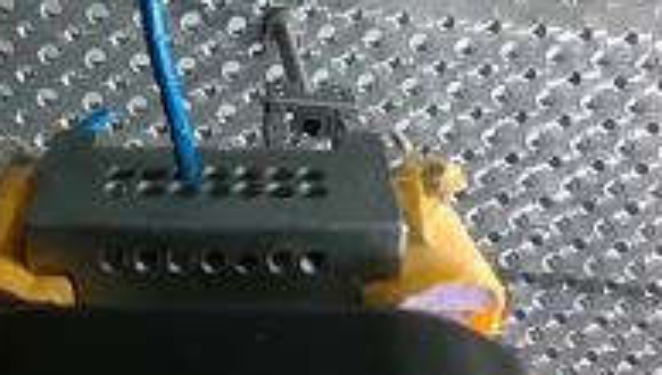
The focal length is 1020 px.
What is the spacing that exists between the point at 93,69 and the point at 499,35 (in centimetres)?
18.6

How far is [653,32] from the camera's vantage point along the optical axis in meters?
0.482

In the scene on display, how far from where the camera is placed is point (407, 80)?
0.481 metres

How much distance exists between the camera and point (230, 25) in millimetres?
463

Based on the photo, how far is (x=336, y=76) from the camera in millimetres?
476

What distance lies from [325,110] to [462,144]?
162 mm

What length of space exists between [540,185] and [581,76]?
5.6 centimetres

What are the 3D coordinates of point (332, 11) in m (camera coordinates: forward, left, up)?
(0.462, -0.001, 0.079)

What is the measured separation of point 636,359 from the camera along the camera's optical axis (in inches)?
21.93

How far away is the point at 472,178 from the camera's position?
1.652ft

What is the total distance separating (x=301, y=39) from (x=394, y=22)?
42mm

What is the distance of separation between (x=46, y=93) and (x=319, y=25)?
131 mm

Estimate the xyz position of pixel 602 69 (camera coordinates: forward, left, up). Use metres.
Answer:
(0.488, -0.124, 0.054)

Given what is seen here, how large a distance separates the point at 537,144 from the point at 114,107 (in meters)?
0.201

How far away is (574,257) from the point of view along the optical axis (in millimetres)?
527

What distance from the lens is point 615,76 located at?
48.9cm

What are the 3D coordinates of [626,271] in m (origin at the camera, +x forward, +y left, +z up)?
(0.533, -0.145, -0.041)

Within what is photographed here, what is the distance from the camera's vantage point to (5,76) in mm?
459
